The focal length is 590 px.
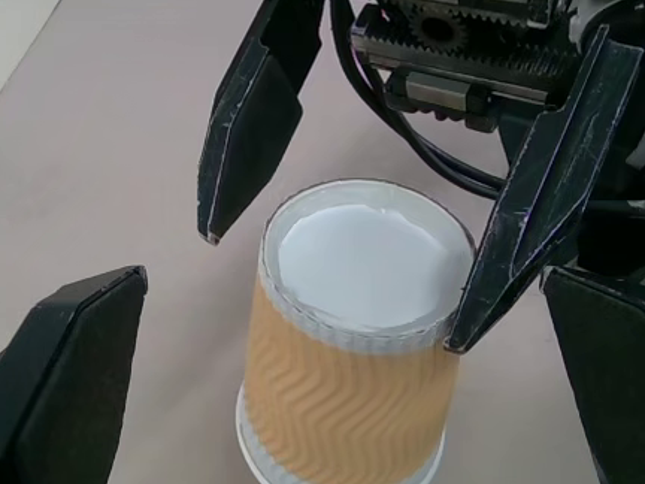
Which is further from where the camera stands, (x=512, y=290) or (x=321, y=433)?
(x=321, y=433)

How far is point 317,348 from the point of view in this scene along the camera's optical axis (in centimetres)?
12.6

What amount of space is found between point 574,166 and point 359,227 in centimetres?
4.8

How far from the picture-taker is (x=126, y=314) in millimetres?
90

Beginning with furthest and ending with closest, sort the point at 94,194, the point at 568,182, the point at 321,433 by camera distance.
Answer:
the point at 94,194 > the point at 321,433 > the point at 568,182

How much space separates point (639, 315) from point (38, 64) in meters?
0.51

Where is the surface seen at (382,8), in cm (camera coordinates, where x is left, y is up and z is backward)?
(-1.6, 6.2, -15.6)

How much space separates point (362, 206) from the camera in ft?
0.46

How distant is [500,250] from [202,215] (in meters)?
0.07

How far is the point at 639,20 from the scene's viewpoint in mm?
279

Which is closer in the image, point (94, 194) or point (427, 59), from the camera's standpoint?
point (427, 59)

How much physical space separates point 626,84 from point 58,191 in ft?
1.15

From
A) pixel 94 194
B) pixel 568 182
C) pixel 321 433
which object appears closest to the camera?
pixel 568 182

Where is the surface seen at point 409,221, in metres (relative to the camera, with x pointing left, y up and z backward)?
(-0.020, 0.005, -0.140)

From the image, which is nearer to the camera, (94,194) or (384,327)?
(384,327)

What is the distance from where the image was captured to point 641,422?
7.7 centimetres

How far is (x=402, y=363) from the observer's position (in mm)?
126

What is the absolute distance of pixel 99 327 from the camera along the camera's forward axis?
7.9 centimetres

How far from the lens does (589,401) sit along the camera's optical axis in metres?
0.09

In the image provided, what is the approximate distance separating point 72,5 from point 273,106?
490 mm

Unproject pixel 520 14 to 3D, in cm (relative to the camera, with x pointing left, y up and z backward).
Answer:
(-4.1, 4.8, -12.5)

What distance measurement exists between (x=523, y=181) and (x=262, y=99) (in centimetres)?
6.9

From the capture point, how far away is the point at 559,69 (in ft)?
0.44
